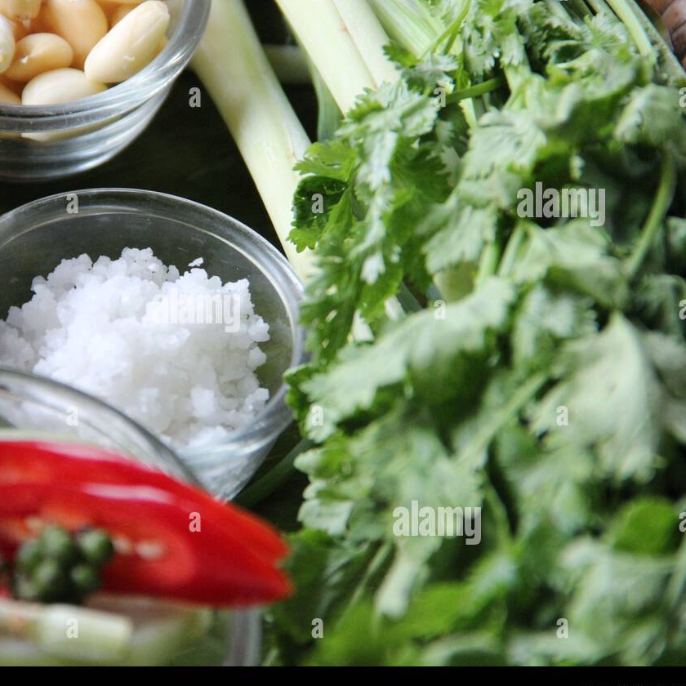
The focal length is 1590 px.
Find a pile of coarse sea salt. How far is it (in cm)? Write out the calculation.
Location: (142, 342)
Edge pixels: (11, 308), (267, 391)
Size in the image = sqrt((267 - 11)^2 + (391 - 308)^2) = 269 px
True size ≈ 5.6 cm
Distance from the camera = focal length * true size / size in the image = 1590 * 5.6 / 269 = 33.1 cm
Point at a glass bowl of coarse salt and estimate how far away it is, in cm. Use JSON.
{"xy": [135, 316], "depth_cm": 33.7}
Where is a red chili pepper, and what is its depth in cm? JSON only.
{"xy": [117, 505], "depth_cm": 25.4}
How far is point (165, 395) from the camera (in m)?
0.325
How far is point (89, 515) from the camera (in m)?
0.255
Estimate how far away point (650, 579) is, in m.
0.251
